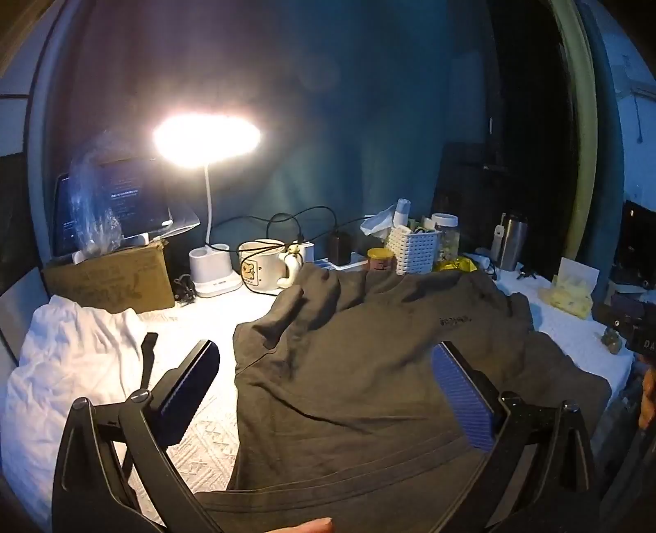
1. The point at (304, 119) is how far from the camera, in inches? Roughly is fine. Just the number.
16
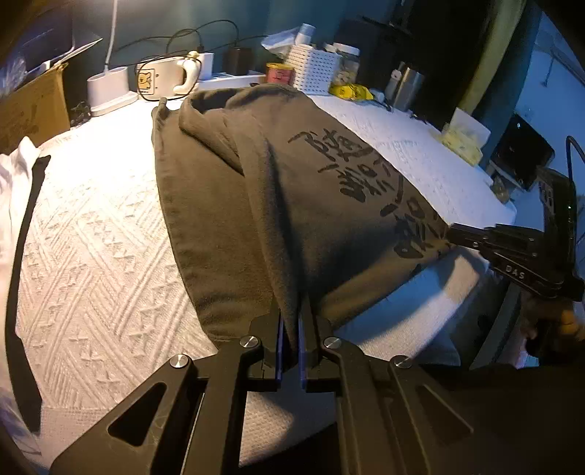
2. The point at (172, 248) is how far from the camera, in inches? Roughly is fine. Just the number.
5
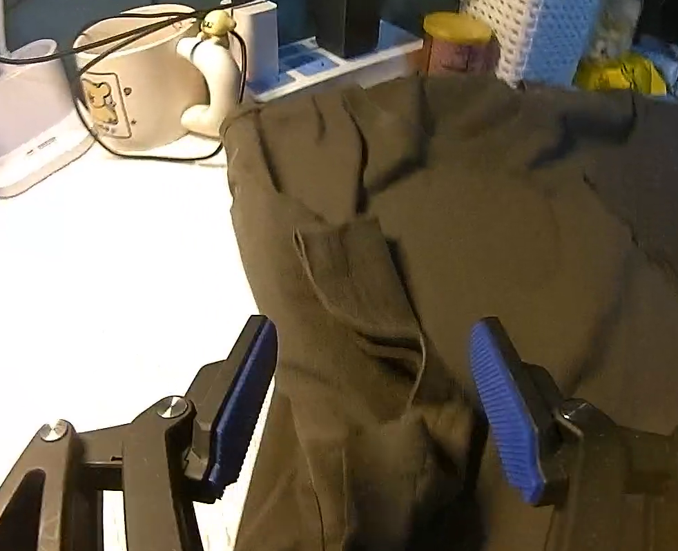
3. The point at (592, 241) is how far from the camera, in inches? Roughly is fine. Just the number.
9
